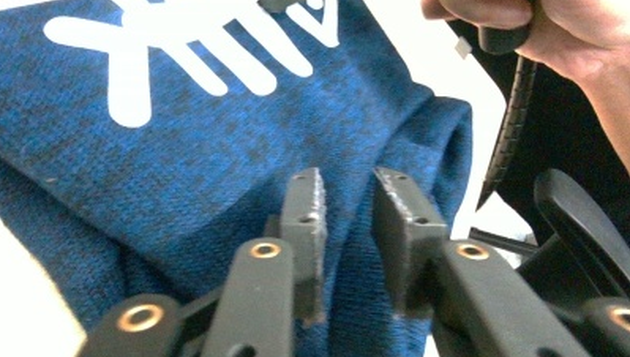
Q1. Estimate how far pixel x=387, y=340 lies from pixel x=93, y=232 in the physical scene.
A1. around 3.3 inches

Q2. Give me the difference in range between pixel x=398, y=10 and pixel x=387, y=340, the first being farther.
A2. around 9.3 inches

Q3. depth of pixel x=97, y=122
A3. around 3.9 inches

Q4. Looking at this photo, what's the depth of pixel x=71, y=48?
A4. around 4.0 inches

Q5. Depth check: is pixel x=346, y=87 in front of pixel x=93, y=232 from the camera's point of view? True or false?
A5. false

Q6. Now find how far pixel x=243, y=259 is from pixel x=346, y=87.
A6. around 4.9 inches

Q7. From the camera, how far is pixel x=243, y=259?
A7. around 2.6 inches

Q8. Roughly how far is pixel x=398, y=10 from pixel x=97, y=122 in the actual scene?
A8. around 12.5 inches

